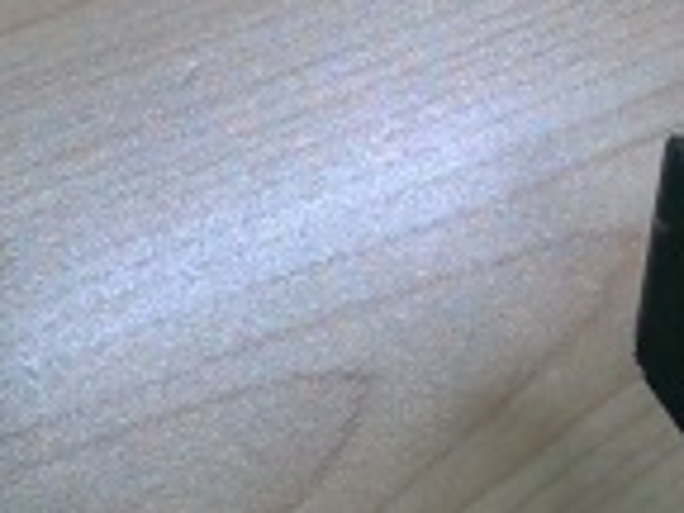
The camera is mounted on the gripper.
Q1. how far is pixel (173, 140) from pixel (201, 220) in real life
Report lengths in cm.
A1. 1

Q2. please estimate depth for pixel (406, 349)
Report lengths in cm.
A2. 11

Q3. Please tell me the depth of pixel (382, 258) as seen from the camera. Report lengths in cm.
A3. 12

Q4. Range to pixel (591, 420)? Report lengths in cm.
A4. 12

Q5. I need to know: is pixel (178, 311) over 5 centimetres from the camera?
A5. yes

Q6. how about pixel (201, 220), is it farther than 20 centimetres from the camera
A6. no

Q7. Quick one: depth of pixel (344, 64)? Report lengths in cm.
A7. 13

